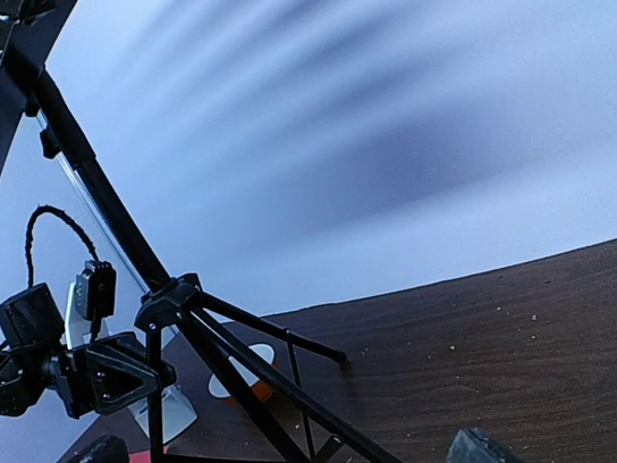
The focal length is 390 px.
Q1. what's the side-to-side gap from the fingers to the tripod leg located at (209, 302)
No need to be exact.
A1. Best guess: 6 cm to the left.

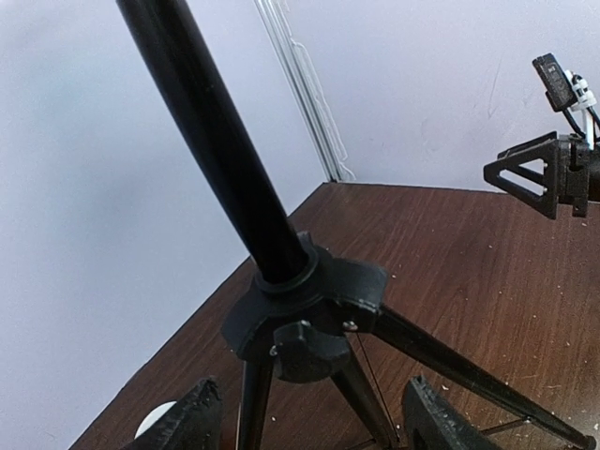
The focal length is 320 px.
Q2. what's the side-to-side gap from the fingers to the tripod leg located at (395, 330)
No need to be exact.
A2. Best guess: 3 cm to the right.

